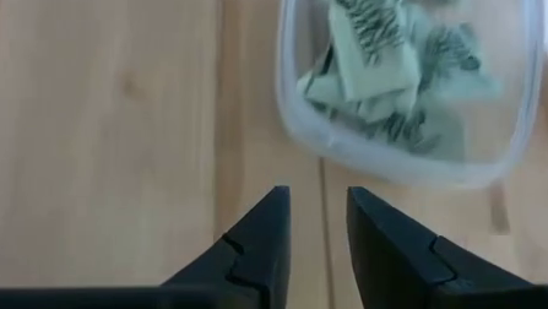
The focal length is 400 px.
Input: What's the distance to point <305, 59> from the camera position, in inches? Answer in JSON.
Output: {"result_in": 7.0}
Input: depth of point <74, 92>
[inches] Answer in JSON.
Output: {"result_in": 6.2}
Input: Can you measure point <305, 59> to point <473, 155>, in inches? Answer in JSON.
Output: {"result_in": 3.5}
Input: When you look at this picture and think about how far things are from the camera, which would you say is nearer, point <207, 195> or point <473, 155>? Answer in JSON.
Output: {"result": "point <207, 195>"}
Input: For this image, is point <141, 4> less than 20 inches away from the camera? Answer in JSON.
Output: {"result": true}
